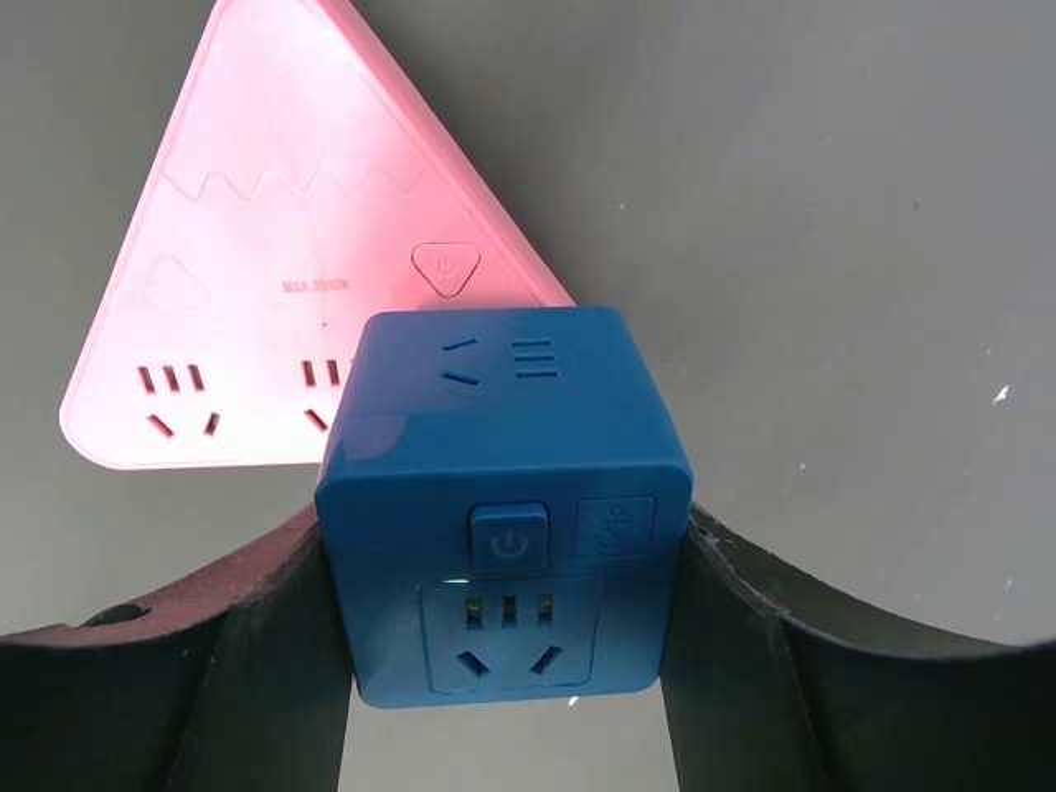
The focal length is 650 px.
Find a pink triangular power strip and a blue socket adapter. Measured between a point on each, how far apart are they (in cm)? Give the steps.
Pink triangular power strip: pixel (309, 205), depth ≈ 14.7 cm
Blue socket adapter: pixel (504, 494), depth ≈ 10.0 cm
Offset in the image plane ≈ 7.5 cm
Depth offset = 14.7 − 10.0 = 4.7 cm
Straight-line distance = √(offset in the image plane² + depth offset²) = √(7.5² + 4.7²) = 8.9 cm
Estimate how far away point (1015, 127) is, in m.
0.186
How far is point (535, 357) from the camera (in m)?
0.126
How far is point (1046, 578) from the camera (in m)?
0.241
